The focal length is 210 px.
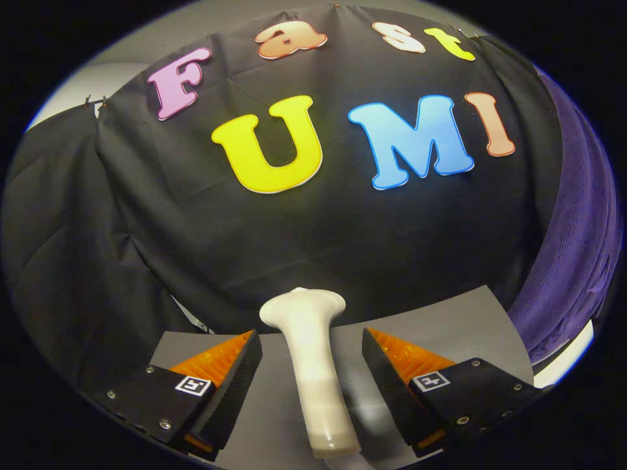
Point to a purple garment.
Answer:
(577, 247)

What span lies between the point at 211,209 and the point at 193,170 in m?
0.151

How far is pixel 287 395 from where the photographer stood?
0.533 feet

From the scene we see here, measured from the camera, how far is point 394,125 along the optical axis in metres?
0.521

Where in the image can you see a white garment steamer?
[311,356]

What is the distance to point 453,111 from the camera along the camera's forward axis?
0.456 metres

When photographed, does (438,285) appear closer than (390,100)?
No

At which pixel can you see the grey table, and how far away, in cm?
(452,327), 18.3 cm

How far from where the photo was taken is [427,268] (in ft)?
2.301

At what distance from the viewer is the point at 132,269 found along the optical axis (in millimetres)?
501

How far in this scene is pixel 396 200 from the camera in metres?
0.621

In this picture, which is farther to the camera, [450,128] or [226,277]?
[226,277]

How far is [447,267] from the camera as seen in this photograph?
2.272 ft

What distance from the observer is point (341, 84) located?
1.582 feet

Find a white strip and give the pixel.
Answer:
(562, 362)

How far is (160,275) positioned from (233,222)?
1.113ft

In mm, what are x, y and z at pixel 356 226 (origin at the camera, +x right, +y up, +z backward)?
(135, 30, -664)

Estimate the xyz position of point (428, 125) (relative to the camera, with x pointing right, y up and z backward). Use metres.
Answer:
(0.350, 0.384, -0.499)

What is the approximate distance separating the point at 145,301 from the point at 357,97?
3.228ft

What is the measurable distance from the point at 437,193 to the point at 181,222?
2.663ft

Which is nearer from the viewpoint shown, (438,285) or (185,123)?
(185,123)

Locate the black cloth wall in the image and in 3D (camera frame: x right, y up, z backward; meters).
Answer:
[308, 222], at (-0.015, 0.046, -0.662)
